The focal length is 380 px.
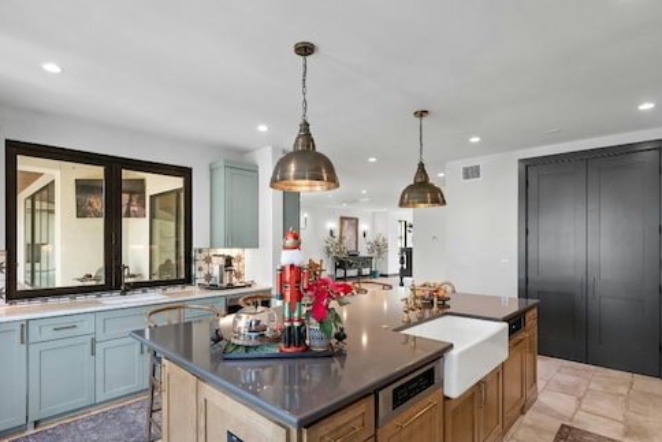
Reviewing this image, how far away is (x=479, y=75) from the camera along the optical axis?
2798 millimetres

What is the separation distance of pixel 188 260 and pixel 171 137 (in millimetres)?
1402

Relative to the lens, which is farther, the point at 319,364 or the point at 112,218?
the point at 112,218

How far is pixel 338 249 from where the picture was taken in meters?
12.3

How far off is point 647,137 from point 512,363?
10.4 feet

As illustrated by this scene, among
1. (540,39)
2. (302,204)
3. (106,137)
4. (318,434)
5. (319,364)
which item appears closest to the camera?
(318,434)

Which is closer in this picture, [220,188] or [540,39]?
[540,39]

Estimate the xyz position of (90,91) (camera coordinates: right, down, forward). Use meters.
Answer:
(-1.85, -1.00, 2.86)

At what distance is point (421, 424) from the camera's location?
166 centimetres

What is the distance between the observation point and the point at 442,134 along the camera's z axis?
14.1ft

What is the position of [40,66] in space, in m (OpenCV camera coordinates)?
(-1.93, -1.02, 2.45)

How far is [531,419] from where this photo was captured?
10.1 ft

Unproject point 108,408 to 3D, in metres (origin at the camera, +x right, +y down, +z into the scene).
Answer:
(-1.89, 1.59, 3.04)

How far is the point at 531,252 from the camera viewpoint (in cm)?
495

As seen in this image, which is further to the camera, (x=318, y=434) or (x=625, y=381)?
(x=625, y=381)

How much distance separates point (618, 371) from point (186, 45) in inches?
206

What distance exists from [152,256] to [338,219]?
9071 millimetres

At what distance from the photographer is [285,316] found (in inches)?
64.5

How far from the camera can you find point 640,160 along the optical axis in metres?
4.31

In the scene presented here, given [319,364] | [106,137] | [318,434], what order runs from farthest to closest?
[106,137] > [319,364] > [318,434]

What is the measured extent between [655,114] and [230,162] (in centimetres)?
421

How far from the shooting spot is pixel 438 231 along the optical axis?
7.87 m

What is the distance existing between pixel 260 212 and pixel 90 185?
182cm
